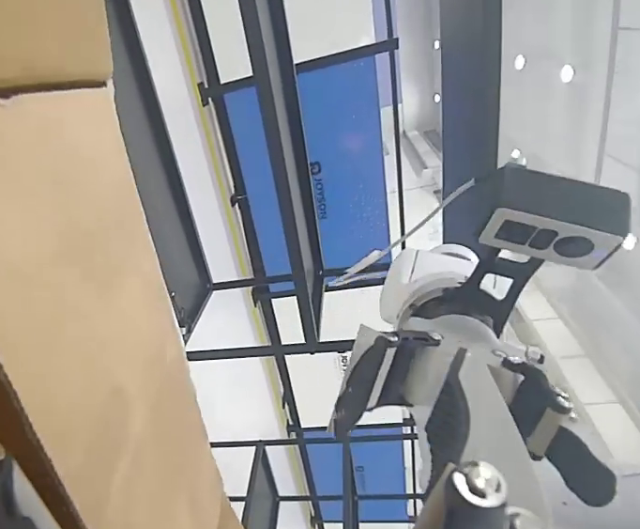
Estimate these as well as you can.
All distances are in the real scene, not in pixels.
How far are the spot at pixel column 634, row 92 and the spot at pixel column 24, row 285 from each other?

about 6422 millimetres

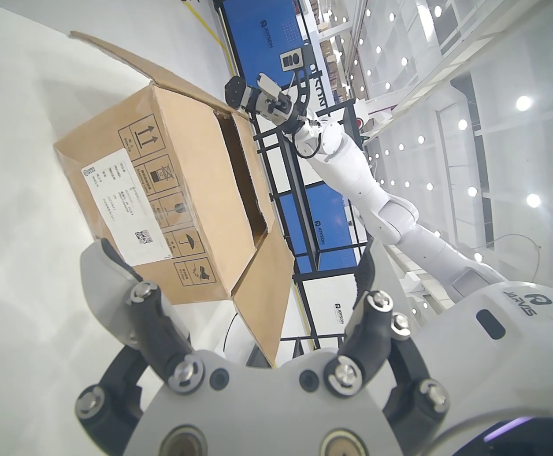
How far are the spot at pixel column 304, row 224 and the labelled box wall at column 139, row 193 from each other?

about 953 millimetres

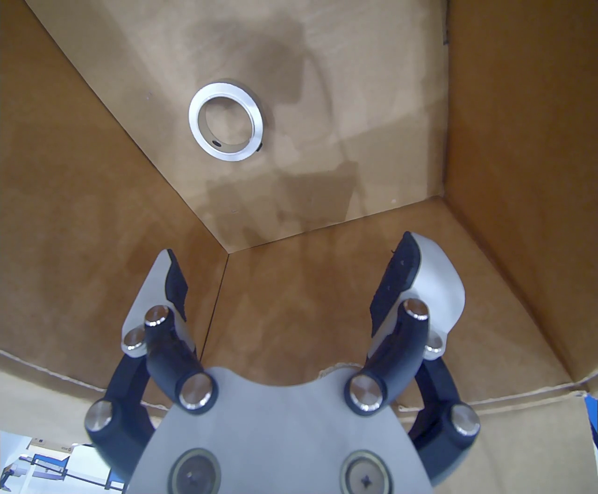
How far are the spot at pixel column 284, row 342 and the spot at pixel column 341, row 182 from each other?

about 132 millimetres

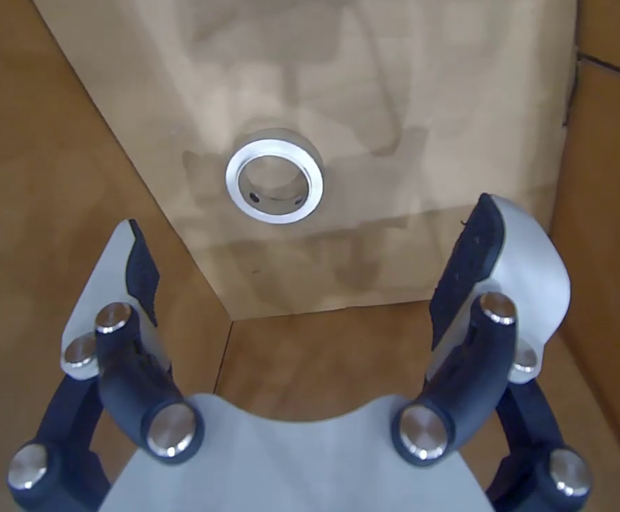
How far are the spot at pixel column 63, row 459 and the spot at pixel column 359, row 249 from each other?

about 161 millimetres

